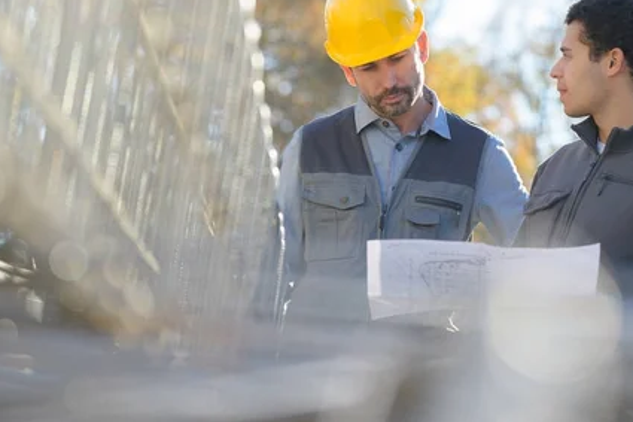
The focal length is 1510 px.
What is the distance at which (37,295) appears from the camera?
1.21 metres

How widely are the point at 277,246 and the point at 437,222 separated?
142cm

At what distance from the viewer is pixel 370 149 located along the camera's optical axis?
4460 millimetres

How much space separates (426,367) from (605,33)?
283 cm

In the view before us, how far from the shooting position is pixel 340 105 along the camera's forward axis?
62.4 feet

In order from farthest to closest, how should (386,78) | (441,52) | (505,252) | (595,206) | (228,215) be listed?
(441,52) > (228,215) > (386,78) > (595,206) > (505,252)

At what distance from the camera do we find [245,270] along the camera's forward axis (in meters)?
5.81

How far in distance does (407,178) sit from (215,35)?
100 centimetres

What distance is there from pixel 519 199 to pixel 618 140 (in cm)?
134

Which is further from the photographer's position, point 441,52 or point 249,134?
point 441,52

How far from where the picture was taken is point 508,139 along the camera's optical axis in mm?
27067

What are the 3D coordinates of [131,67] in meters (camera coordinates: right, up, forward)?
(-0.45, 0.35, 3.69)

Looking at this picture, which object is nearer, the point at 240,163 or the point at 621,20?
the point at 621,20

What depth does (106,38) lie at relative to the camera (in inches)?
129

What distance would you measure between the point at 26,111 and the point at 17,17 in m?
0.23

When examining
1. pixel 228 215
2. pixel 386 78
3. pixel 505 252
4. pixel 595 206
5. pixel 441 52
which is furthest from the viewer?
pixel 441 52

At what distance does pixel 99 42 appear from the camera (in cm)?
321

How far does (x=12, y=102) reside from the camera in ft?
8.22

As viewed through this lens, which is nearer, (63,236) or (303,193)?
(63,236)

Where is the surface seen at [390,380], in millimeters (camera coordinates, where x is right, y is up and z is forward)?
(28, -63, 563)

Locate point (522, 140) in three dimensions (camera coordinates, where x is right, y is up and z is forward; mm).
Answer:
(3728, 1270, 27397)

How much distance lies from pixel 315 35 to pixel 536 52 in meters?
12.0

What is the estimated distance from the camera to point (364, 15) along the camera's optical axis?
458 centimetres
